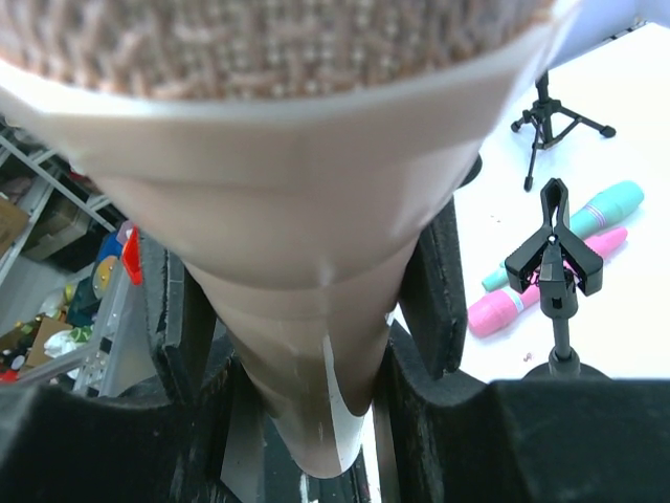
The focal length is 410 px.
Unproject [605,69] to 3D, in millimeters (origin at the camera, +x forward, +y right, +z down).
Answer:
(740, 488, -335)

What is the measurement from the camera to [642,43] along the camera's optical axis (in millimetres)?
739

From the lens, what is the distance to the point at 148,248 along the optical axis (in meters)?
0.07

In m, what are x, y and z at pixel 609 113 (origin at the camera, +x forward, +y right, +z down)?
(0.674, 0.451, -0.232)

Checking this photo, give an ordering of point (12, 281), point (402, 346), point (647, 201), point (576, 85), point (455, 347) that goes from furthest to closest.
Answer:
point (12, 281), point (576, 85), point (647, 201), point (402, 346), point (455, 347)

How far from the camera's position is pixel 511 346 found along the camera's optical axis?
519mm

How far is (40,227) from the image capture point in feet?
7.99

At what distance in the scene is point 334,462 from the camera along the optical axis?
0.13m

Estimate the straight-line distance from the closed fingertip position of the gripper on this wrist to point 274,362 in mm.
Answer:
67

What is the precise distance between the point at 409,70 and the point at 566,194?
258mm

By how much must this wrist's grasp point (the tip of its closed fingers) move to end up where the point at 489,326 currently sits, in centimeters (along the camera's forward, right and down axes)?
(36.8, 19.7, 7.2)

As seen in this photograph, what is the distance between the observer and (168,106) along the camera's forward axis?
39 mm

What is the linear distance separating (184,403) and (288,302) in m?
0.02

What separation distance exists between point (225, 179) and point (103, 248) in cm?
262.6

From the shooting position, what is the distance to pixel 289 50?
0.04 meters

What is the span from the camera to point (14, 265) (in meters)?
2.46

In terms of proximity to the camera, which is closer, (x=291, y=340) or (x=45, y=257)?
(x=291, y=340)

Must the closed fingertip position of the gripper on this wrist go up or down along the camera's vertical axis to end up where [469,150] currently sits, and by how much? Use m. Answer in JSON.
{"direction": "up", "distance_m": 0.033}

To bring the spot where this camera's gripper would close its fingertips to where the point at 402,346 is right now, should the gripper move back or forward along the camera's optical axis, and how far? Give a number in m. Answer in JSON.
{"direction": "back", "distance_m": 0.052}

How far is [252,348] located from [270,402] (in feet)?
0.09

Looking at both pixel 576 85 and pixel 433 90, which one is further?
pixel 576 85

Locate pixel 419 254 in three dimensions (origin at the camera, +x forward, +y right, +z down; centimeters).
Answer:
(6.9, 1.4, 0.0)

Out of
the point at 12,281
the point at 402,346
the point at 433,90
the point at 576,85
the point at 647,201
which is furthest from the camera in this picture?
the point at 12,281

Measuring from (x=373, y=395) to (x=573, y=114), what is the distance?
2.245ft

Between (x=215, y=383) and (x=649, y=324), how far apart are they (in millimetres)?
545

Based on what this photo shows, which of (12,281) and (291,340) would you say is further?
(12,281)

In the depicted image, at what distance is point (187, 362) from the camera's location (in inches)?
2.49
